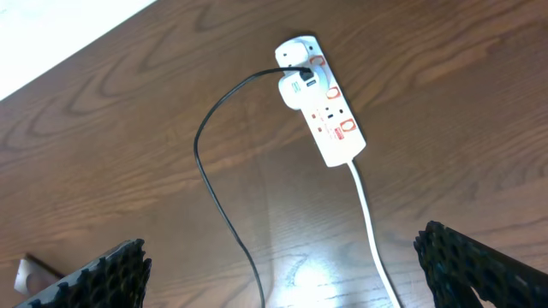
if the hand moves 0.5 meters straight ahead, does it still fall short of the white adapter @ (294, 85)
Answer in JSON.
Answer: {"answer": false}
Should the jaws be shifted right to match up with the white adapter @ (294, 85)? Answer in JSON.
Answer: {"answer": true}
